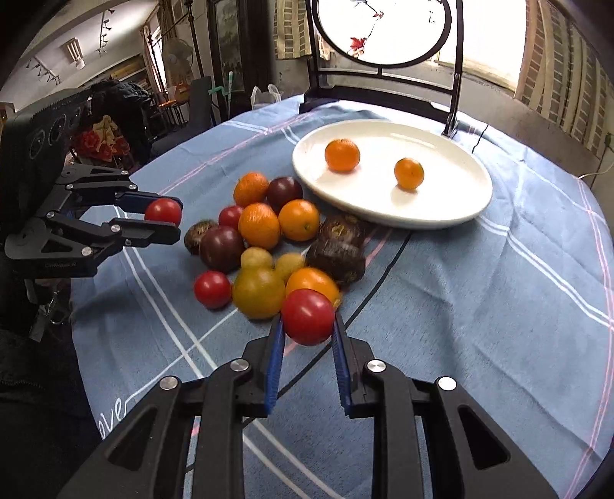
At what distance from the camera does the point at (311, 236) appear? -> 21.0 cm
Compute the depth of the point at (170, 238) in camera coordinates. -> 14.9 cm
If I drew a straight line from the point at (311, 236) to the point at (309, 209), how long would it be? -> 2.4 cm
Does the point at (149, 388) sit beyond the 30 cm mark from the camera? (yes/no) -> no
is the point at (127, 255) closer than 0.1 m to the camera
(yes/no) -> no
